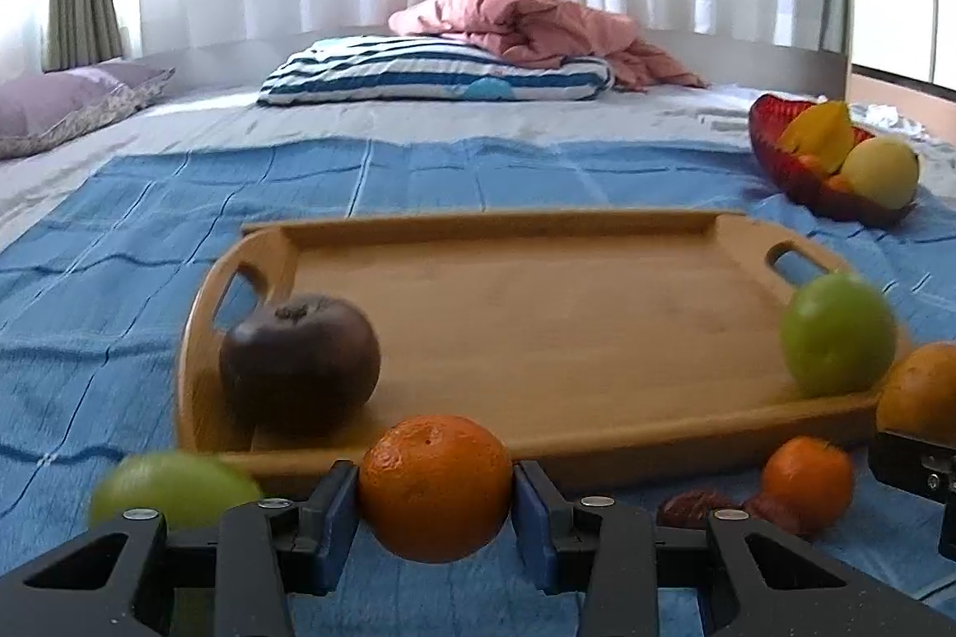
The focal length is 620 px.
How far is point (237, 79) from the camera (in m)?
1.62
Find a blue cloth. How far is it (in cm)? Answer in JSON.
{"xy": [32, 336], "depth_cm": 32.5}
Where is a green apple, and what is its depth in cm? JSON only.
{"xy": [839, 332], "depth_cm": 22.7}
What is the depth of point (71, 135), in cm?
111.6
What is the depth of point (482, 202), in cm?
51.9
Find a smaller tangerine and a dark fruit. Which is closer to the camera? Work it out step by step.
Smaller tangerine: pixel (809, 478), depth ≈ 18.5 cm
Dark fruit: pixel (300, 365), depth ≈ 22.3 cm
Depths: 18.5 < 22.3
Closer to the camera: smaller tangerine
